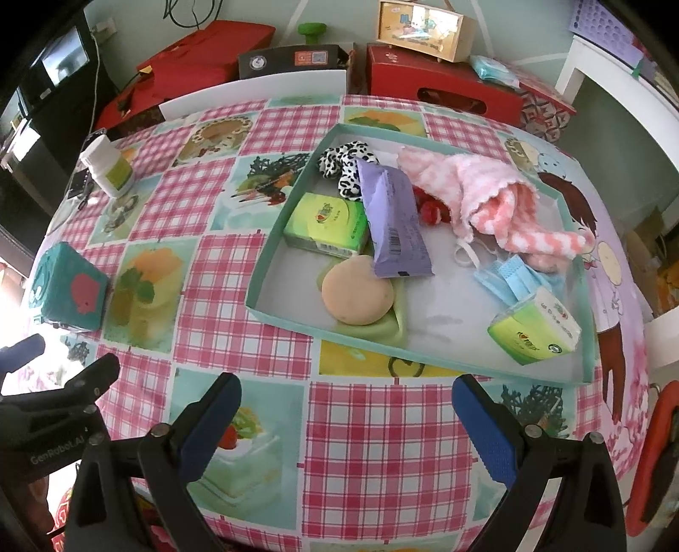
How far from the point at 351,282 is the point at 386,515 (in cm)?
17.3

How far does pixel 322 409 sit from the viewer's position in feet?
0.554

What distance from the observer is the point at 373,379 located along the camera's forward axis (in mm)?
177

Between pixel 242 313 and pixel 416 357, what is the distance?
136 millimetres

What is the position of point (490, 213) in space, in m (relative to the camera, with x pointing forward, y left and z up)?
(0.180, -0.119, 0.070)

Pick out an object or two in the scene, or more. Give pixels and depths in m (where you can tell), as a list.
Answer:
- purple pouch (392, 221): 0.173 m
- spotted scrunchie (343, 163): 0.204 m
- pink towel (487, 191): 0.176 m
- wooden box (419, 30)
- shallow teal tray (271, 271): 0.206 m
- round tan puff (356, 291): 0.180 m

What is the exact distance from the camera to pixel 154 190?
0.263 m

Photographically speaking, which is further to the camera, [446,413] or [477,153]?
[477,153]

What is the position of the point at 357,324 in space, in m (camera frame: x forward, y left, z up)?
(0.182, -0.010, -0.018)

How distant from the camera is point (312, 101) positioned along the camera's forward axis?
0.319 m

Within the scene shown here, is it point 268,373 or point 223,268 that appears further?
point 223,268

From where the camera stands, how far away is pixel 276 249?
213mm

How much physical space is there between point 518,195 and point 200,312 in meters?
0.306

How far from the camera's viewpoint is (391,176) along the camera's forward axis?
177 millimetres

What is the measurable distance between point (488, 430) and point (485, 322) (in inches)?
5.37

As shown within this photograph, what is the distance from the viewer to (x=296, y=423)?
0.165 meters

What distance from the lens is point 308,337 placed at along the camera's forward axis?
0.189 meters

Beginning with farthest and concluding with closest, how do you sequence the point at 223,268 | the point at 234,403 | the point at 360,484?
the point at 223,268 → the point at 360,484 → the point at 234,403
